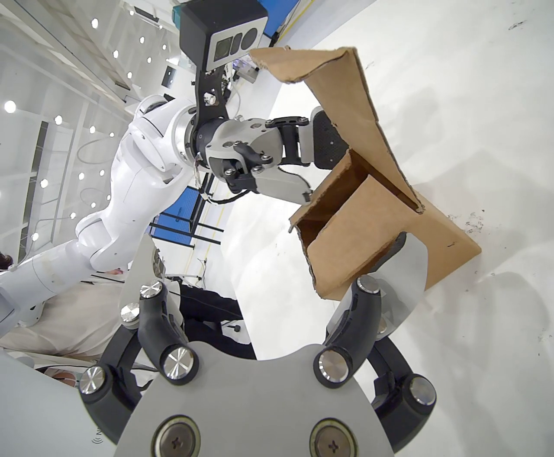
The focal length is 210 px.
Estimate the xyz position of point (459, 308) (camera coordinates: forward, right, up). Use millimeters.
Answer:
(128, 134, -54)

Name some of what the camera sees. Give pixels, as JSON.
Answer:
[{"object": "carton wall", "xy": [368, 216]}]

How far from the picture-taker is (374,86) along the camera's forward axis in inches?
10.12

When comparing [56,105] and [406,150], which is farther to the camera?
[56,105]

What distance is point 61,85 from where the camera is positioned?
3.630 meters

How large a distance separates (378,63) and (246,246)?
0.424 metres

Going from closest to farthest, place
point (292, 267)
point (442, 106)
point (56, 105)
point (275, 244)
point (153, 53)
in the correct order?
point (442, 106) < point (292, 267) < point (275, 244) < point (56, 105) < point (153, 53)

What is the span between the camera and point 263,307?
36.1cm

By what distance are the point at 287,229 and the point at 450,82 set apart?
10.81 inches

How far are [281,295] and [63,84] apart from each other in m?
5.633

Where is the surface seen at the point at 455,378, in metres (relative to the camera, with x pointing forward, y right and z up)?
(0.119, 0.125, -0.095)

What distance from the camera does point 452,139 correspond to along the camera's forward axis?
157 millimetres

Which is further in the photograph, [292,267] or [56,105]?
[56,105]

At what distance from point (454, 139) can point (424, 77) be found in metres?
0.090

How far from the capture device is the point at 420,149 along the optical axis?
0.181 m

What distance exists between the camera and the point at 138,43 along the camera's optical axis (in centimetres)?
445.2

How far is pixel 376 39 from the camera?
0.273 metres

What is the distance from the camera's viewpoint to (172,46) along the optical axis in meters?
4.508
